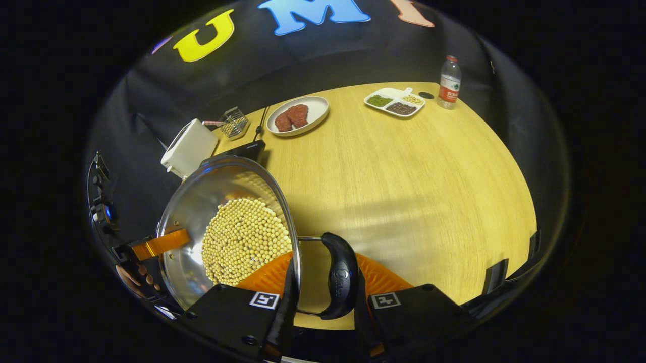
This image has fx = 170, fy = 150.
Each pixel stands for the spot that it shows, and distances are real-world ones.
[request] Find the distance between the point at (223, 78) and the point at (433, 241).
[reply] about 88.6 cm
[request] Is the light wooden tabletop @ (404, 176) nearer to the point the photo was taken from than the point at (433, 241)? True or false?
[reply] false
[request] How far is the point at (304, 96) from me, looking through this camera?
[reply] about 57.3 cm
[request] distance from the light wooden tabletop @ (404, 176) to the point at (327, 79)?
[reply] about 52.9 cm
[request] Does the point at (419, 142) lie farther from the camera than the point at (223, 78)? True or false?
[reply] false
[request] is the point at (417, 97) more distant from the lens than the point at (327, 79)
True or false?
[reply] false
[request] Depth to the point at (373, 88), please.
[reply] about 48.7 cm
